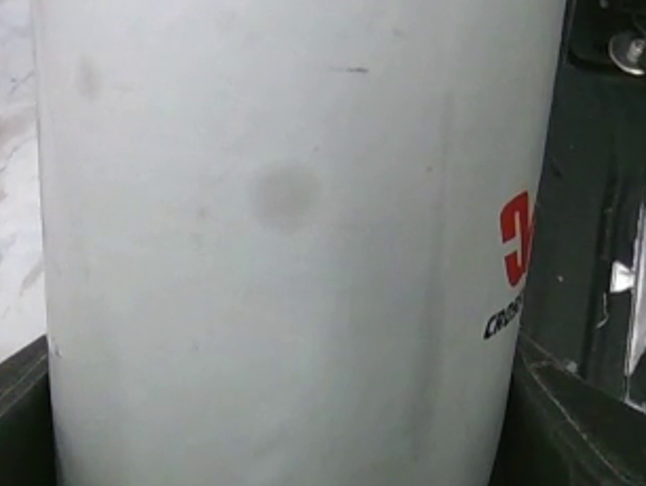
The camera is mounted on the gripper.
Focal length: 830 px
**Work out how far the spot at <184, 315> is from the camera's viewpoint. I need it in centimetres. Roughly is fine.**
About 8 cm.

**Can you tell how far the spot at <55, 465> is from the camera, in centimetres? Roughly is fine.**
That's 11 cm.

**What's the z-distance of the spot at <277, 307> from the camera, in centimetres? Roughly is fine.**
Close to 8 cm.

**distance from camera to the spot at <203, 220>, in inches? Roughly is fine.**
The camera is 3 in from the spot at <203, 220>.

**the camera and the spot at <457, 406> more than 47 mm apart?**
Yes

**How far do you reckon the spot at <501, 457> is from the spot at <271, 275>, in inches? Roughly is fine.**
They're about 2 in apart.

